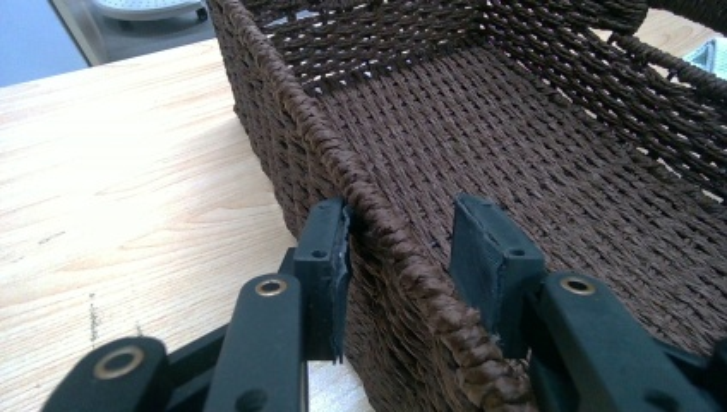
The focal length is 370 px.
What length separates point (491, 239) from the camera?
8.3 centimetres

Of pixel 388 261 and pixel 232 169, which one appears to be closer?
pixel 388 261

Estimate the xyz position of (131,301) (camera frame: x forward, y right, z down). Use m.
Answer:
(0.203, -0.128, 0.052)

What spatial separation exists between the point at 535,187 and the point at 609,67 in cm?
11.0

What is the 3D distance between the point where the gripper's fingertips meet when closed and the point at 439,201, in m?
0.134

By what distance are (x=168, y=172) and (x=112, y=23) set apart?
1.907 metres

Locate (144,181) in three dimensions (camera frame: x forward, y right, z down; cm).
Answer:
(26.2, -15.5, -1.8)

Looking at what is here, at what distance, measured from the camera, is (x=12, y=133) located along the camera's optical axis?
294mm

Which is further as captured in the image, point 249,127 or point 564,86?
point 564,86

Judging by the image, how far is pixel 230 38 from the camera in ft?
0.741

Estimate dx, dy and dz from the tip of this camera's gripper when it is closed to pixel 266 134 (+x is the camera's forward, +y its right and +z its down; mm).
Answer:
(106, -67, -50)

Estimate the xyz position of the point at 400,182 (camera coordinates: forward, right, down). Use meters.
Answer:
(0.251, 0.024, -0.016)

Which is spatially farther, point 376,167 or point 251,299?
point 376,167

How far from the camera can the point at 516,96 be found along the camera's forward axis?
31.1cm

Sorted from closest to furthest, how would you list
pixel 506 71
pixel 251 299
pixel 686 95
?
1. pixel 251 299
2. pixel 686 95
3. pixel 506 71

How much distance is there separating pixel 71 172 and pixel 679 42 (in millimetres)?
599

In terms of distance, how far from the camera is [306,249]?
80 mm

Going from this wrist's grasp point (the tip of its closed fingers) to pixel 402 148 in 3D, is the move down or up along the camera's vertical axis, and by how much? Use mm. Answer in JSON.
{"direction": "up", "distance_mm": 50}

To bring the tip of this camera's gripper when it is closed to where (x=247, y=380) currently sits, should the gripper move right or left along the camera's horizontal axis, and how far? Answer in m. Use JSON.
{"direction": "left", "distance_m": 0.026}

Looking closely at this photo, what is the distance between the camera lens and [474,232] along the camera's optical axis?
0.088 metres

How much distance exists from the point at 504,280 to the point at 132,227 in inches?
9.33

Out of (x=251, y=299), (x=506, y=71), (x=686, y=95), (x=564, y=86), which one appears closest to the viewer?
(x=251, y=299)

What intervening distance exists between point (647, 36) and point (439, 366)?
1.662ft

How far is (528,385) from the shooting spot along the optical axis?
0.213ft

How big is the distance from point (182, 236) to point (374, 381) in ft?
0.497

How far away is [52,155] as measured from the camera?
27.8cm

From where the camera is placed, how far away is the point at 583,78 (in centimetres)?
28.8
